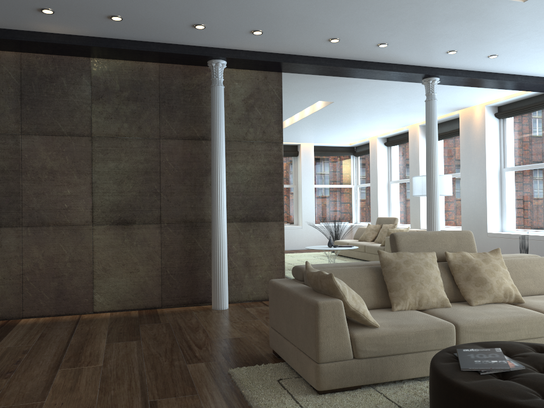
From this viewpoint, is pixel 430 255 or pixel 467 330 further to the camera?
pixel 430 255

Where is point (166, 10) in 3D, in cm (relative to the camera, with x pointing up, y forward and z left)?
(178, 434, 98)

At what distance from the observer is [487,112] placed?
8654mm

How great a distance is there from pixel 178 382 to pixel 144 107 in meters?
3.43

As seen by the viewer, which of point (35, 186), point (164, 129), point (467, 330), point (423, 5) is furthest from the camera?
point (164, 129)

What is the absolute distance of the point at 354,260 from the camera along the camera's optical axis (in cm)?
1033

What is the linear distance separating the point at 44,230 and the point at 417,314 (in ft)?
13.2

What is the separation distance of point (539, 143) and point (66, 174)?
7361 millimetres

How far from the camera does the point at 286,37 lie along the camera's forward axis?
5.08 meters

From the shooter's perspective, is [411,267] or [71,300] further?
[71,300]

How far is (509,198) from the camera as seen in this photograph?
854 centimetres

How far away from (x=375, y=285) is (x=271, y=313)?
839 millimetres

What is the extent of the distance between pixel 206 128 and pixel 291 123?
187 inches

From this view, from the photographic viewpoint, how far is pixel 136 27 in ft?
15.5

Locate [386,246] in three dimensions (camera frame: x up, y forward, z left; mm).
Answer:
(-822, 9174, -2229)

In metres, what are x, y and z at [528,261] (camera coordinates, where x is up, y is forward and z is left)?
(-0.50, 4.12, -2.24)

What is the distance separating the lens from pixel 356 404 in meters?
2.72

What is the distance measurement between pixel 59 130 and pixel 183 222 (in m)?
1.72

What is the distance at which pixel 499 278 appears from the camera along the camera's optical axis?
3.71m

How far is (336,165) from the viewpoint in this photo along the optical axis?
1407 centimetres

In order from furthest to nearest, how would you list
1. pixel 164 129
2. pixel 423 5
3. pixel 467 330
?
pixel 164 129, pixel 423 5, pixel 467 330

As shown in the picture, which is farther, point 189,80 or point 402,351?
point 189,80

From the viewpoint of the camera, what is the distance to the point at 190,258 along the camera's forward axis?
18.6 feet
